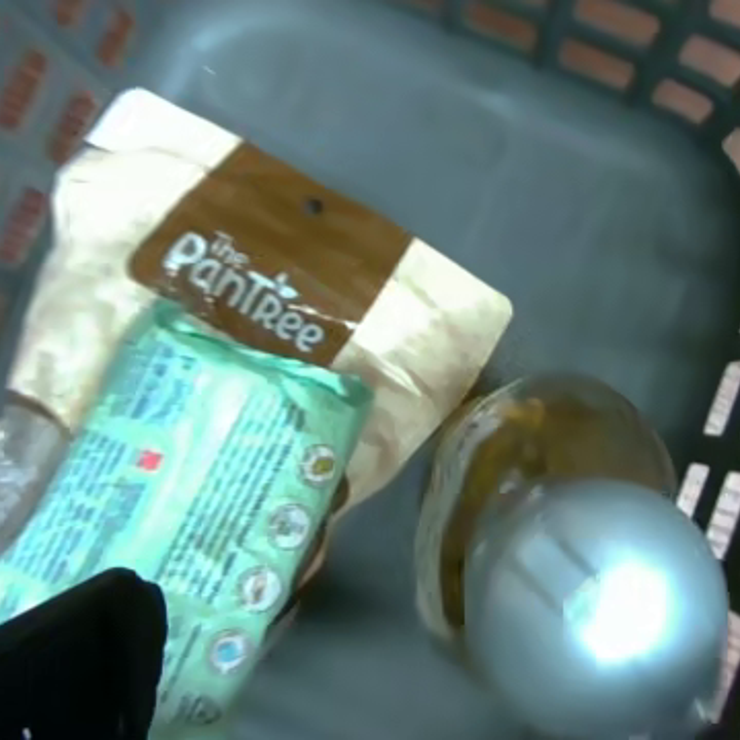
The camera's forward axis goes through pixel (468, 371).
Query: Locate the green pouch in 3D relative to the camera. Output x, y, z in mm, where the axes are x right, y up, z backward.
Result: (-77, -35, -185)
